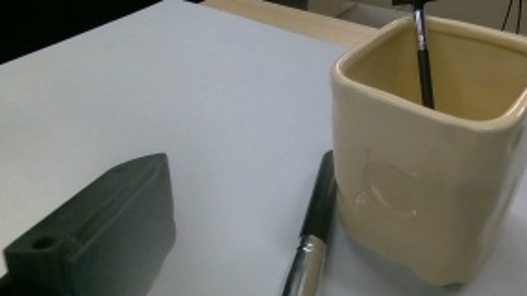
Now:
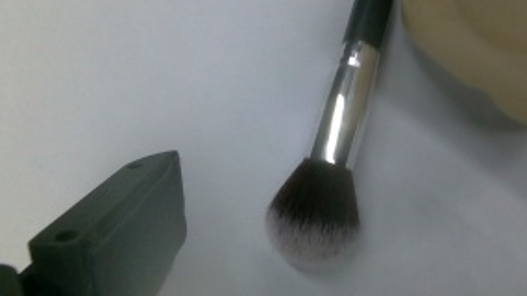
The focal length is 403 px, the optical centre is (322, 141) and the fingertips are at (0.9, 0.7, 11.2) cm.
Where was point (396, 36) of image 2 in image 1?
[338, 234]
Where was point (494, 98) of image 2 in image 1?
[414, 269]
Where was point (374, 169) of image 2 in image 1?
out of view
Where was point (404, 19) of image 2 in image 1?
[342, 222]
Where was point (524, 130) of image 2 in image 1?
[444, 295]
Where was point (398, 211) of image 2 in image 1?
out of view
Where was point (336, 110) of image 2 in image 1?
[294, 282]
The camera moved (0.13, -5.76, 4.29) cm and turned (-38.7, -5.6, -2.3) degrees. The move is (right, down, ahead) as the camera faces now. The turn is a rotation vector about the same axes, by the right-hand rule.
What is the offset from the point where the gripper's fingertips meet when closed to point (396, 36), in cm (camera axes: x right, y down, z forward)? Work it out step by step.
Match in image 1: (338, 234)
Lens distortion: small
Without the rotation = (338, 234) rotated by (38.7, 5.6, 2.3) degrees = (384, -52)
Shift in y = -52 - 36 = -88 px
Pixels from centre = -52 - 141 = -193 px
Depth = (focal length · move down - pixels from centre · move ahead) / shift = (403 · (-5.76) - (-193) · 4.29) / (-88) = (-2321.28 - (-827.97)) / (-88) = -1493.31 / (-88) = 17.0 cm
Right of the camera = (x - centre x) · depth / focal length = (396 - 322) · 17.0 / 403 = 3.1 cm
Down from the camera = (y - centre y) · depth / focal length = (36 - 141) · 17.0 / 403 = -4.4 cm
From the fingertips = (right, down, depth) - fingertips = (3.1, -4.4, 17.0) - (0.9, 0.7, 11.2) = (2.2, -5.1, 5.8) cm
Between the fingers? no
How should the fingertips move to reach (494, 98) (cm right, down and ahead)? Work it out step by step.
Match in image 1: (414, 269)
Lens distortion: small
Without the rotation = (414, 269) rotated by (38.7, 5.6, 2.3) degrees = (460, -10)
Shift in y = -10 - 98 = -108 px
Pixels from centre = -10 - 141 = -151 px
Depth = (focal length · move down - pixels from centre · move ahead) / shift = (403 · (-5.76) - (-151) · 4.29) / (-108) = (-2321.28 - (-647.79)) / (-108) = -1673.49 / (-108) = 15.5 cm
Right of the camera = (x - centre x) · depth / focal length = (494 - 322) · 15.5 / 403 = 6.6 cm
Down from the camera = (y - centre y) · depth / focal length = (98 - 141) · 15.5 / 403 = -1.7 cm
From the fingertips = (right, down, depth) - fingertips = (6.6, -1.7, 15.5) - (0.9, 0.7, 11.2) = (5.7, -2.4, 4.3) cm
Between the fingers? no
